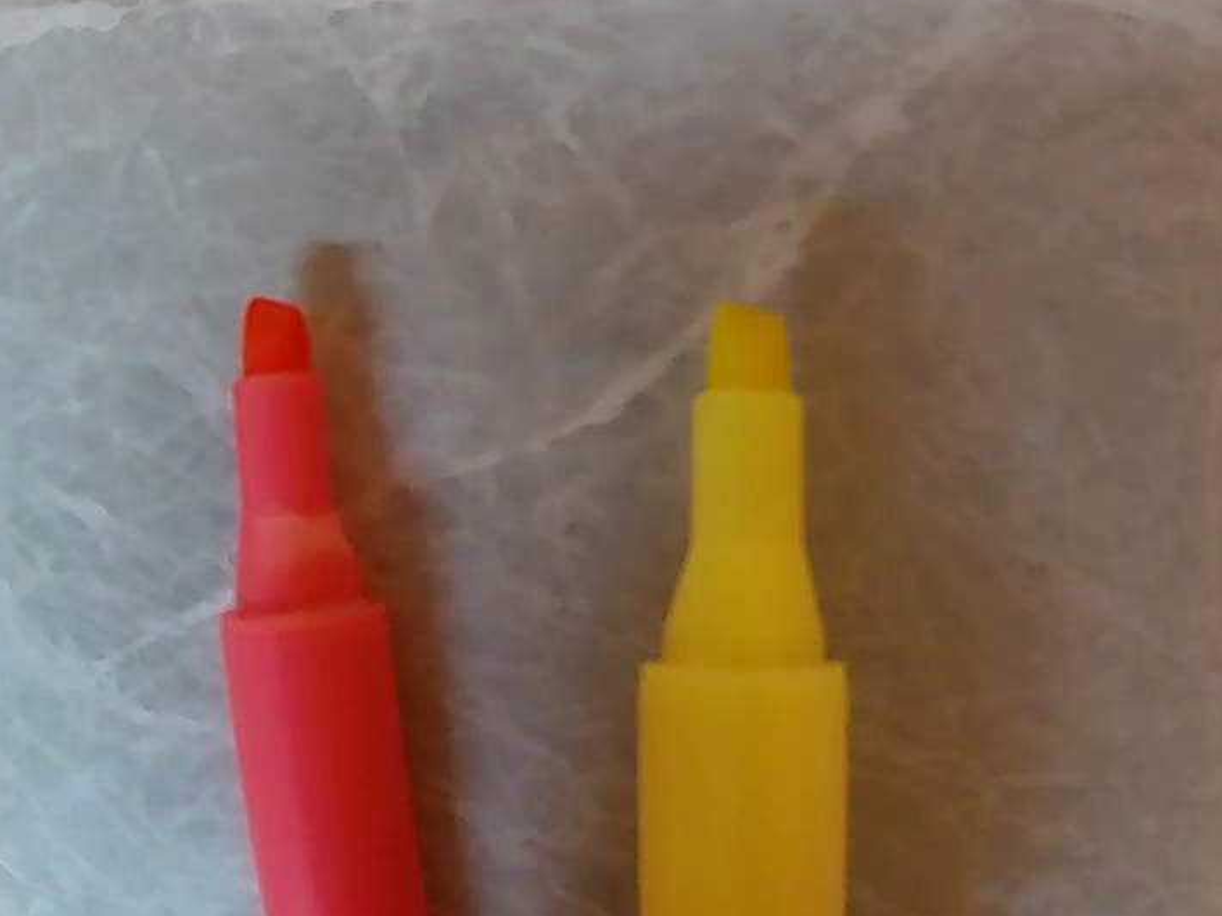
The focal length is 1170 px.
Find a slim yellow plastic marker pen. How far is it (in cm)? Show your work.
Pixel: (745, 700)
Endpoints: (640, 765), (846, 765)
Span in the image = 846 - 640 = 206 px
Physical span ≈ 1.5 cm
Distance = focal length · physical span / span in the image = 1170 · 1.5 / 206 = 8.5 cm
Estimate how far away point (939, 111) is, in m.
0.098
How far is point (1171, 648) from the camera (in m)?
0.097
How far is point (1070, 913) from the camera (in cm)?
9.7
